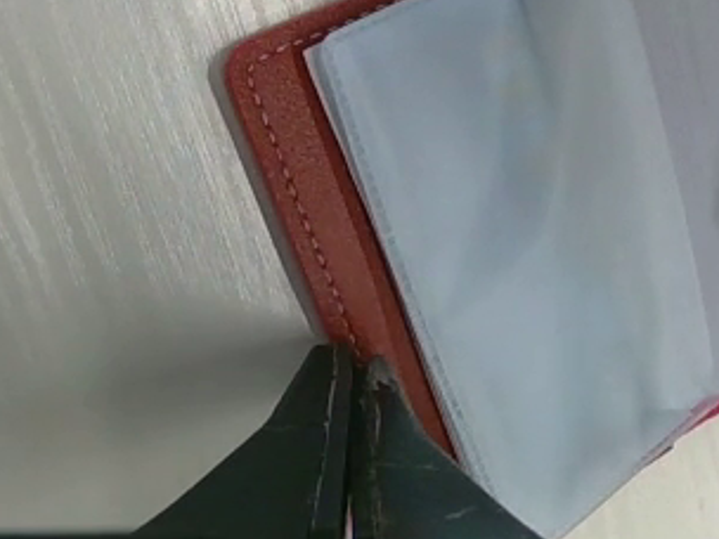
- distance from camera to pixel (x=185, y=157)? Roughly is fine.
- 14 cm.
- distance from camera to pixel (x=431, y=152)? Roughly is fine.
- 15 cm.
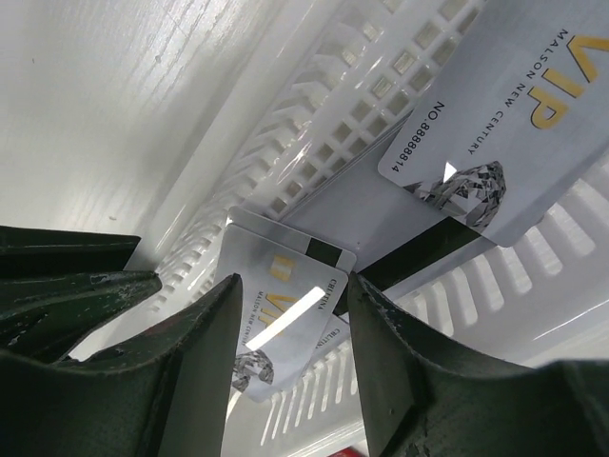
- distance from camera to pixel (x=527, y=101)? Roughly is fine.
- 11 cm.
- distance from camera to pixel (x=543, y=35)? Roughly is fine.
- 10 cm.
